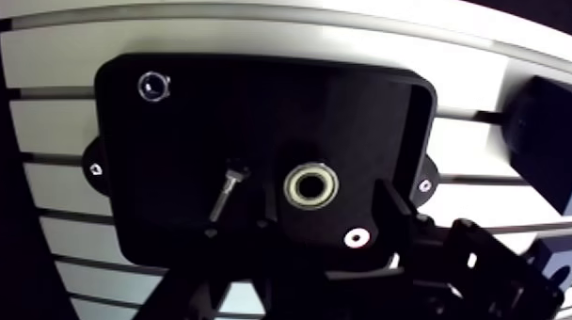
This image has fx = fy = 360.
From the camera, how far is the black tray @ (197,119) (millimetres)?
~205 millimetres
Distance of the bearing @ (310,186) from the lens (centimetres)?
~22.6 centimetres
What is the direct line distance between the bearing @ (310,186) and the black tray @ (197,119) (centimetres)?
~8.1 centimetres
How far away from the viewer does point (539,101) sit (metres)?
~0.205 metres
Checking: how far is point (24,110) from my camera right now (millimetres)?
~203 millimetres
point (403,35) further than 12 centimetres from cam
Yes
